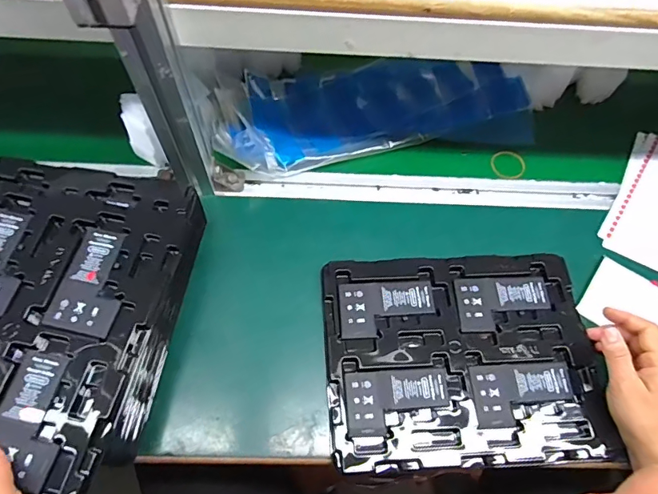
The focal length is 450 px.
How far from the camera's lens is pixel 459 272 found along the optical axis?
0.508 m

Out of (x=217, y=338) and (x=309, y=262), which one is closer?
(x=217, y=338)

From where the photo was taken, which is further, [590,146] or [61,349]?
[590,146]

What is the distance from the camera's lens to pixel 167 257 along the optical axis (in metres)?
0.438

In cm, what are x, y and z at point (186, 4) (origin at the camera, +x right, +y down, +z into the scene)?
(-11.9, -20.1, 39.2)

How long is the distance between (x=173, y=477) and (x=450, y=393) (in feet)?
1.155

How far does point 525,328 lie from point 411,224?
0.176 metres

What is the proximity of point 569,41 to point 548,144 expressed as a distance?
2.264 ft

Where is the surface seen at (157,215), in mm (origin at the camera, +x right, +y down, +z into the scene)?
(-174, -30, 463)

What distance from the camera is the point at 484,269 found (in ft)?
1.683

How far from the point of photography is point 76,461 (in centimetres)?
34.8

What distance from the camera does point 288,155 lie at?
564mm

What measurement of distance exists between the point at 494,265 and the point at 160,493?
18.92 inches

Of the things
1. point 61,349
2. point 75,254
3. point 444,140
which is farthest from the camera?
point 444,140

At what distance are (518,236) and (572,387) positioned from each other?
7.18 inches

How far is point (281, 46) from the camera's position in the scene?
1.421 feet

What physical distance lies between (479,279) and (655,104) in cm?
67.8

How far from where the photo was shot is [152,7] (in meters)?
0.359

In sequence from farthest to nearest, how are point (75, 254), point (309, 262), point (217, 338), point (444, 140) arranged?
point (444, 140) → point (309, 262) → point (217, 338) → point (75, 254)

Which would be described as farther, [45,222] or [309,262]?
[309,262]

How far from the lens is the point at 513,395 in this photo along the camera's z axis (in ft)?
1.474

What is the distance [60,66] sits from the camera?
0.672 m

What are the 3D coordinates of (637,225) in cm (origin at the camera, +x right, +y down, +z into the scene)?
(37.7, -2.5, 55.5)
